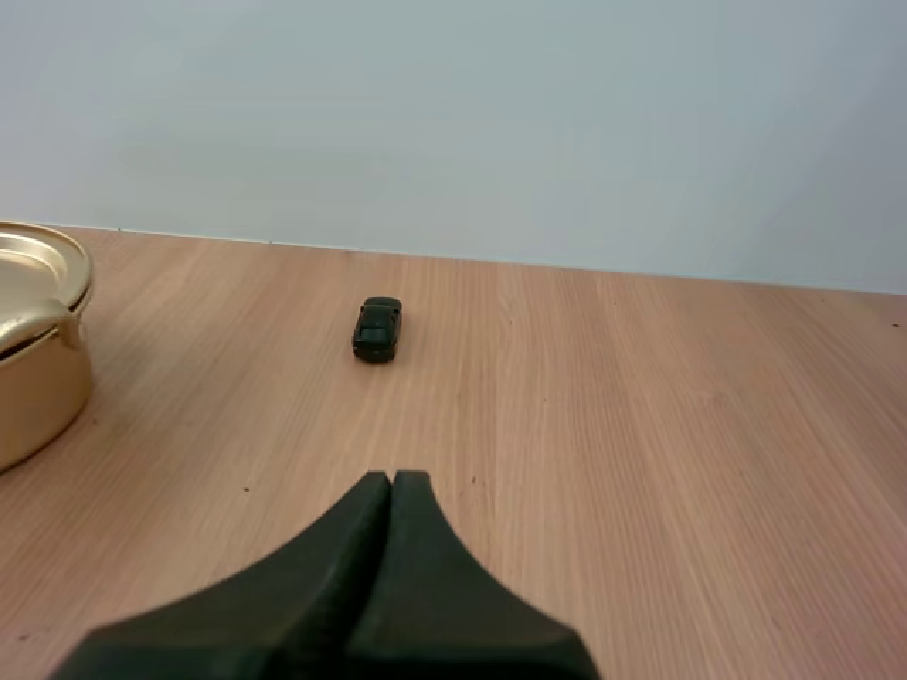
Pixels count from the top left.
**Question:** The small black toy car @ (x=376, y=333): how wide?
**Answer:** Somewhere near 0.028m.

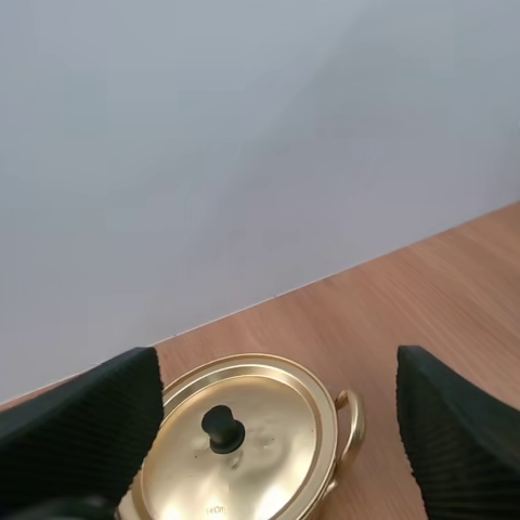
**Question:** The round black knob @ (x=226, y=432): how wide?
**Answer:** Somewhere near 0.021m.

